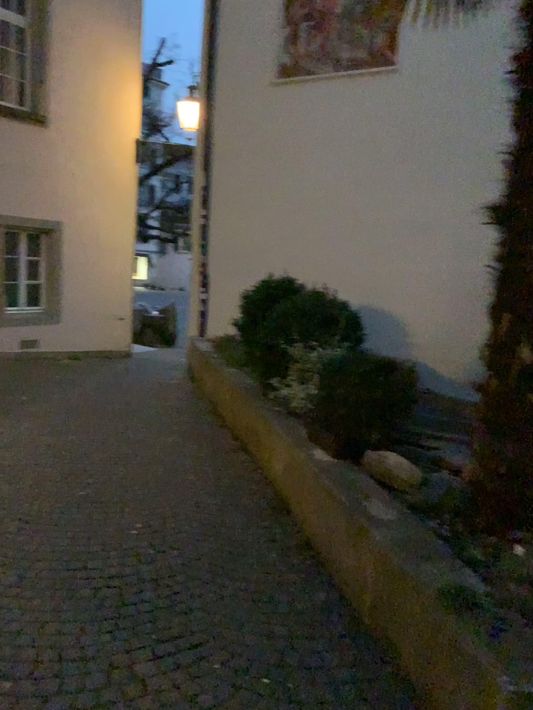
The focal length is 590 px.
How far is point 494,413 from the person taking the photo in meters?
2.55

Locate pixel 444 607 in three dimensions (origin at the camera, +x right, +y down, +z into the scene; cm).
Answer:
(58, 84, 190)

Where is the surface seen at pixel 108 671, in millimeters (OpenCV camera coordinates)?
(-560, 1155, 2100)

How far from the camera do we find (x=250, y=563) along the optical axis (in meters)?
2.94

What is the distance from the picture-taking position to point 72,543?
10.1 ft

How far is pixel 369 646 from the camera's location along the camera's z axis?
7.40 feet

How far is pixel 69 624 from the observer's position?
2377mm

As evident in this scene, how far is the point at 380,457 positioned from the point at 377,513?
2.05 feet

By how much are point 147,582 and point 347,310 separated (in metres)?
2.93

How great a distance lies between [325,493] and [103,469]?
1.90 meters

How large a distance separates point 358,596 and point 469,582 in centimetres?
76

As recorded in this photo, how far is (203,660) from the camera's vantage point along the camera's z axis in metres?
2.19

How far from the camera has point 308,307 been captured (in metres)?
4.97

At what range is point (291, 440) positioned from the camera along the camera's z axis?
3768 millimetres

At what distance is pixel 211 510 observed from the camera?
3602 mm

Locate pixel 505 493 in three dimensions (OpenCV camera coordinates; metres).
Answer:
(1.03, 0.63, 2.54)

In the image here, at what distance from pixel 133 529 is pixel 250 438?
1317 mm

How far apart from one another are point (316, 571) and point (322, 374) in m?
1.44
